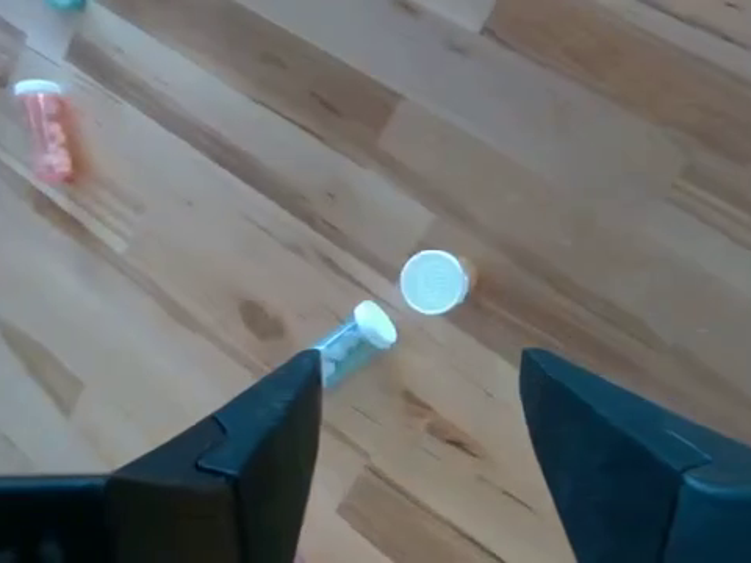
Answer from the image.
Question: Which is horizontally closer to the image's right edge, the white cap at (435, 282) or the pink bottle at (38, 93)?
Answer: the white cap

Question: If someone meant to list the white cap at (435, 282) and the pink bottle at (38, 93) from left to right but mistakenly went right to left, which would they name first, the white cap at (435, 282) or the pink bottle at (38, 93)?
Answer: the white cap

